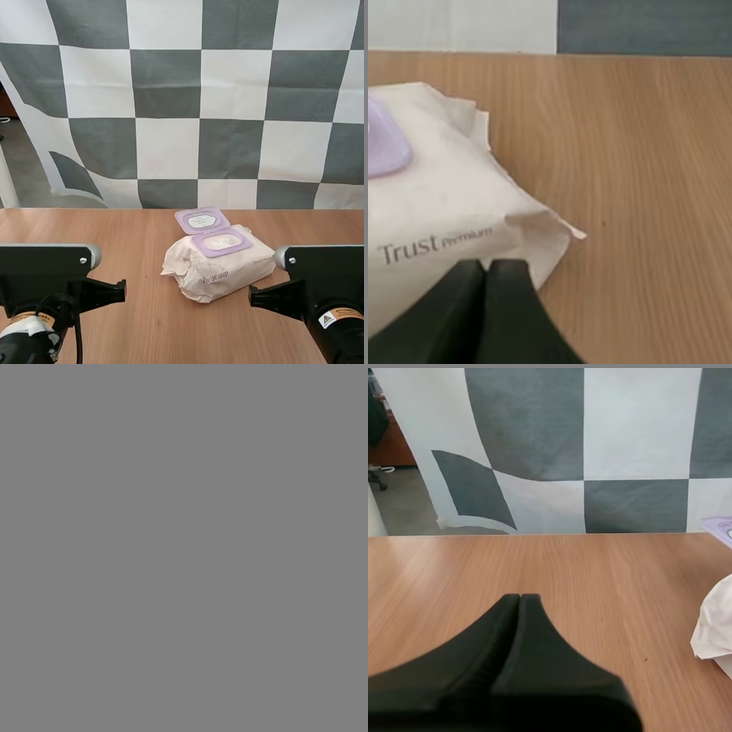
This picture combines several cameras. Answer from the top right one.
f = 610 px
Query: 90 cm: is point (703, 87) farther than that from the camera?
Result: no
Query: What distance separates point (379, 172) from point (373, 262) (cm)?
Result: 3.3 cm
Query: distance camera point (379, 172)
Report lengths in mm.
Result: 217 mm
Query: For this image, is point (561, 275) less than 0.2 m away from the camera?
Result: no
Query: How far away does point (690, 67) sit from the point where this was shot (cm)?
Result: 42.7 cm
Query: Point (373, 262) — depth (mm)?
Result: 203 mm
